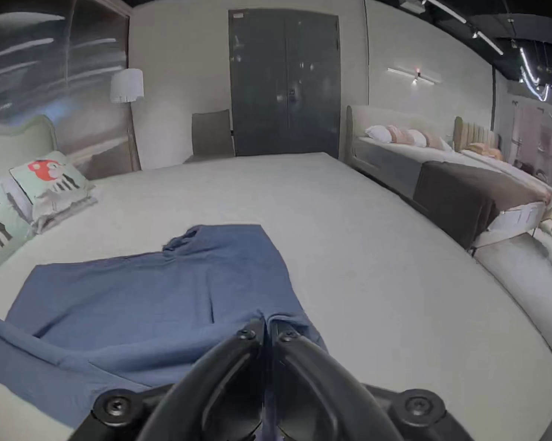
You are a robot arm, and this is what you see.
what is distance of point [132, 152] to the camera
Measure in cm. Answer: 224.0
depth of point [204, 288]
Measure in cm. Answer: 30.1
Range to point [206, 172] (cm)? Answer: 95.6
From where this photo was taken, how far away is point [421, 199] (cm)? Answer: 144.2
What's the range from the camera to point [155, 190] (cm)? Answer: 76.1
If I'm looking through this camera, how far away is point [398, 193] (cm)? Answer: 180.2
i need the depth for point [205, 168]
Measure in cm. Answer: 101.6
